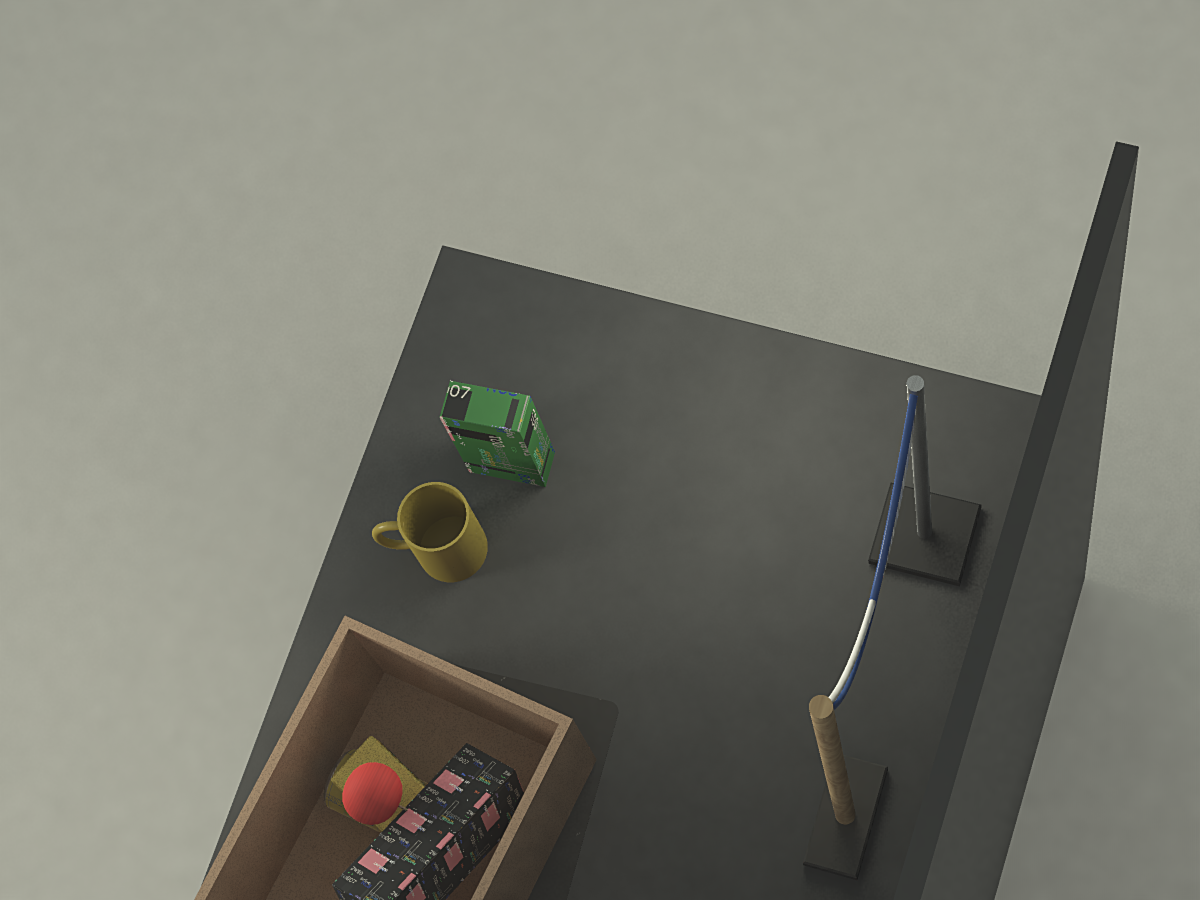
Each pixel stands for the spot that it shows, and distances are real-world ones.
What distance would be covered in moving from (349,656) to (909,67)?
1422 mm

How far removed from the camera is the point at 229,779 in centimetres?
338.0

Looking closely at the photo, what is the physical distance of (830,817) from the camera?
2604 mm

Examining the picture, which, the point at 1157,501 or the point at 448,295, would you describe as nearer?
the point at 448,295

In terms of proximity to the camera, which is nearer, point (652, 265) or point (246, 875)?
point (246, 875)

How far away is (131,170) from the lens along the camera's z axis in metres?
3.723

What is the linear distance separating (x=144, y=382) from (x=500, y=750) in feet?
3.723

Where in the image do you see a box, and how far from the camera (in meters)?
(498,433), 2.652 meters

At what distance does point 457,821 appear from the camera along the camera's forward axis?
8.265 ft

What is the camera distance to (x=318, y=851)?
105.41 inches

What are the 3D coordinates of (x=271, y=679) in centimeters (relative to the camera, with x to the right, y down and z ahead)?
(-43.8, 30.6, 342.1)

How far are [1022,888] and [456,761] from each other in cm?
93.8

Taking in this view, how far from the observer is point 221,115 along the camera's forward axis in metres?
3.734

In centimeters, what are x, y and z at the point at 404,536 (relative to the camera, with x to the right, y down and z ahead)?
(-20.4, 9.0, 267.5)

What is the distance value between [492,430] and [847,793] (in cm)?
52.4

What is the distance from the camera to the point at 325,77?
3733mm

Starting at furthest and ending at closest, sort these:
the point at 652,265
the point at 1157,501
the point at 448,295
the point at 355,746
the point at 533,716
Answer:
the point at 652,265, the point at 1157,501, the point at 448,295, the point at 355,746, the point at 533,716

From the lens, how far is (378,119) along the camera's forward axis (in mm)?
3696
